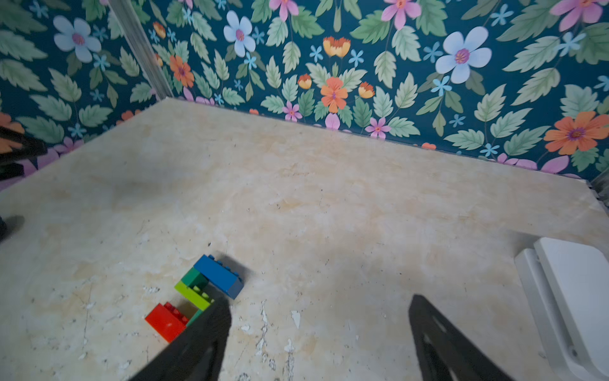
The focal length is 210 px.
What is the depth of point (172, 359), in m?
0.061
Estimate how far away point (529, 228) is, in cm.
35.5
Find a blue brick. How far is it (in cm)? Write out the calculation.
Position in the image: (225, 279)
Edges: (199, 259), (240, 290)
Size in pixels = √((240 - 199)² + (290 - 259)²) = 51 px
Physical size ≈ 7.0 cm
Depth = focal length · physical size / size in pixels = 210 · 7.0 / 51 = 28.8 cm
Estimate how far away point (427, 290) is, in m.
0.294
